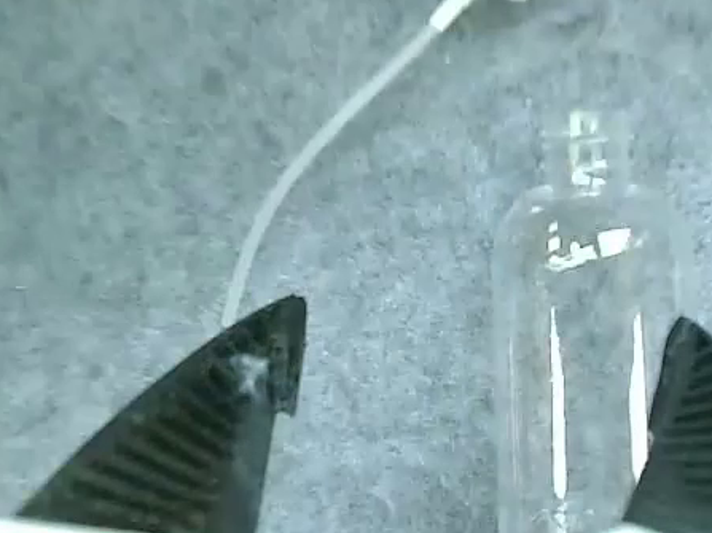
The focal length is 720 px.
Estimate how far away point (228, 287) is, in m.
0.177
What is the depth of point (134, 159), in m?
0.176
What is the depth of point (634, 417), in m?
0.177
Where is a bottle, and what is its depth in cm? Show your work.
Position in the image: (585, 276)
Endpoints: (495, 339), (647, 336)
Size in the image = sqrt((647 - 495)^2 + (339 - 336)^2) = 152 px
True size: about 3.7 cm
Distance from the camera = focal length * true size / size in the image = 720 * 3.7 / 152 = 17.5 cm
